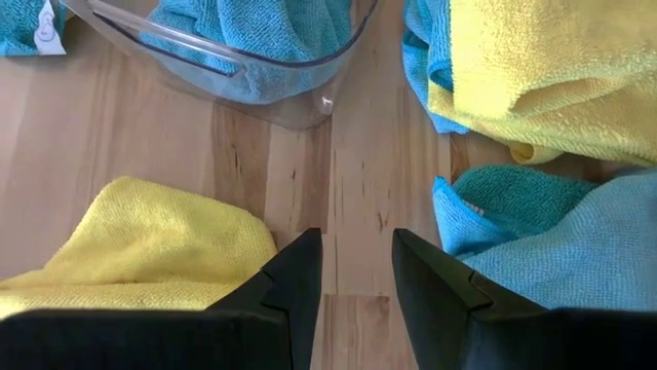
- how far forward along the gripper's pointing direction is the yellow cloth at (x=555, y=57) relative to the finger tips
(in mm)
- 76 millimetres
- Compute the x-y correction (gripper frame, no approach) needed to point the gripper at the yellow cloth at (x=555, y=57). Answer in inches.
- 3.9 inches to the right, then 2.4 inches up
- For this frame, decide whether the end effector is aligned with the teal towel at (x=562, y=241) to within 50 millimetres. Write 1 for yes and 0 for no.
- 0
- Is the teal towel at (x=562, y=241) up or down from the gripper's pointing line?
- down
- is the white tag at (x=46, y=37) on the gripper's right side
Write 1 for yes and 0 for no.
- 0
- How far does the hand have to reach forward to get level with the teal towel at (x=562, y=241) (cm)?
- 5.4 centimetres
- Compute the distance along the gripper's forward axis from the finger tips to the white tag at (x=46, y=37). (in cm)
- 15.2 centimetres
